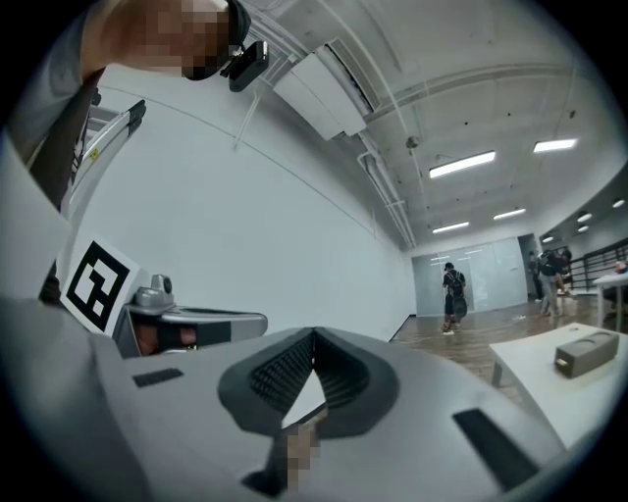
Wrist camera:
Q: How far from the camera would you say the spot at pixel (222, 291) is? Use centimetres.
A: 66.6
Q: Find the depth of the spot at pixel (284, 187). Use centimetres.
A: 112.7
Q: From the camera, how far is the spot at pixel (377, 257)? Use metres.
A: 2.553
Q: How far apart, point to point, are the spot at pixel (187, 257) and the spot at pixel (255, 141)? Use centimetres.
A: 99.7
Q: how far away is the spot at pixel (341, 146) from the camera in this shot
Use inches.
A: 77.8
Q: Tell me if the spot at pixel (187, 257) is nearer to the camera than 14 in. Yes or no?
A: No.
